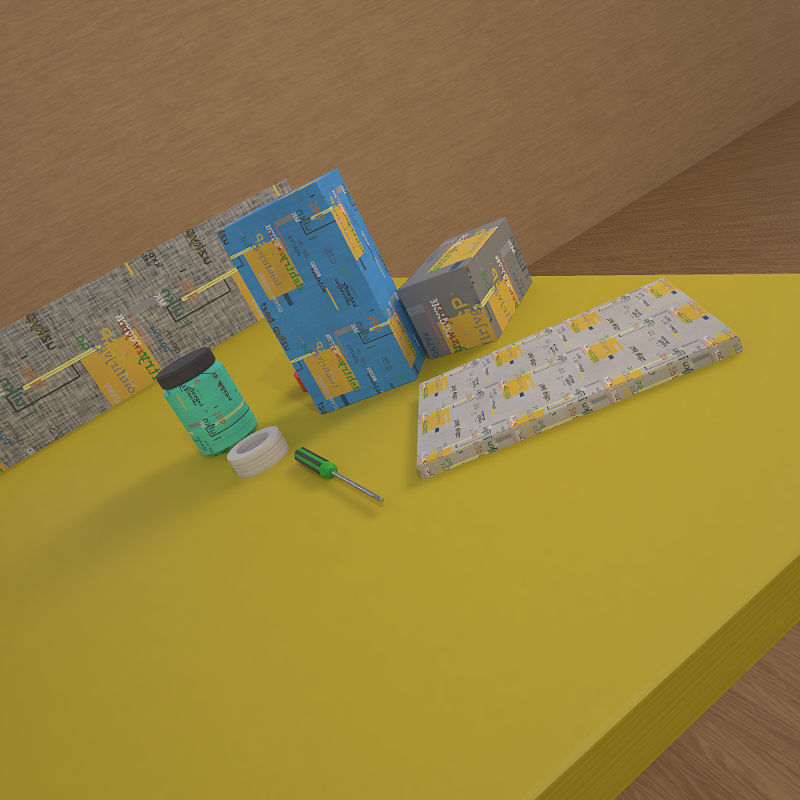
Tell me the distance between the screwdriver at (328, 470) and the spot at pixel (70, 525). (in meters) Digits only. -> 0.36
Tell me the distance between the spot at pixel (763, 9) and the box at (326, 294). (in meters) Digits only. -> 4.42
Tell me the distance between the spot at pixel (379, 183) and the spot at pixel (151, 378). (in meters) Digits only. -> 2.34
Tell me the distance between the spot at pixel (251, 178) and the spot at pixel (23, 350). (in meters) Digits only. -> 2.17
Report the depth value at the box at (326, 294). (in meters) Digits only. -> 0.59
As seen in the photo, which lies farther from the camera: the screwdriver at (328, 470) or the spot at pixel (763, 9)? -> spot at pixel (763, 9)
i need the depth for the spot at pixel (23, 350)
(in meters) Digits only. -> 1.12
